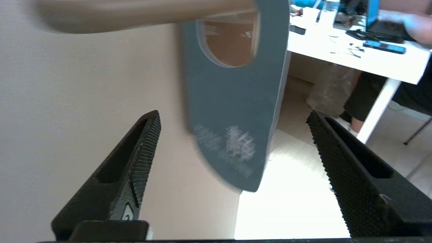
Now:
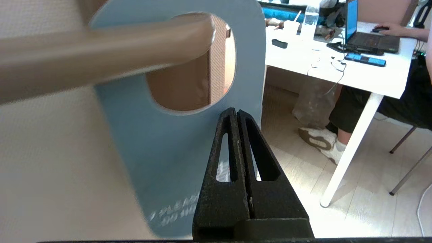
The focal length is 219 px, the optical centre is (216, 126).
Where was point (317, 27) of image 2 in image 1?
[337, 14]
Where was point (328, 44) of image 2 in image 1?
[347, 31]
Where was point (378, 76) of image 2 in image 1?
[396, 62]
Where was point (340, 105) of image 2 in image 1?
[355, 94]
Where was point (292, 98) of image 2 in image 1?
[306, 87]
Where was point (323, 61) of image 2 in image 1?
[341, 47]
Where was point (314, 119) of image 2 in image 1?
[328, 109]
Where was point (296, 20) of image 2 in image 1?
[316, 7]
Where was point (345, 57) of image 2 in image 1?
[363, 44]
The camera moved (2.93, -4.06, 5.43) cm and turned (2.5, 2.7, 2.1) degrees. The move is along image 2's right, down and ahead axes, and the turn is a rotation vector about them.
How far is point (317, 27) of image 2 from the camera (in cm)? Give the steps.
Same point in image 1: (337, 14)
Lens distortion: small
Corrected for the turn = (337, 14) rotated by (-2.5, -2.7, -2.1) degrees = (318, 24)
Shift in y = 24 - 27 = -3 px, too small to triangulate
Estimated depth ≈ 105.9 cm
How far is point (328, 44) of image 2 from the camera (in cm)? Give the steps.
Same point in image 1: (347, 31)
Lens distortion: small
Corrected for the turn = (347, 31) rotated by (-2.5, -2.7, -2.1) degrees = (328, 40)
Shift in y = 40 - 44 = -4 px, too small to triangulate
Estimated depth ≈ 102.3 cm
